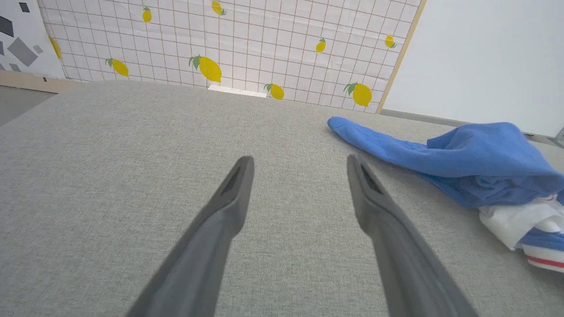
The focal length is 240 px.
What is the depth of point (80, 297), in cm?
14.4
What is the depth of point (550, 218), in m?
0.196
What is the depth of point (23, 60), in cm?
78.1
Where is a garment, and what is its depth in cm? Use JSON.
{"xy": [466, 160], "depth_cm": 22.8}
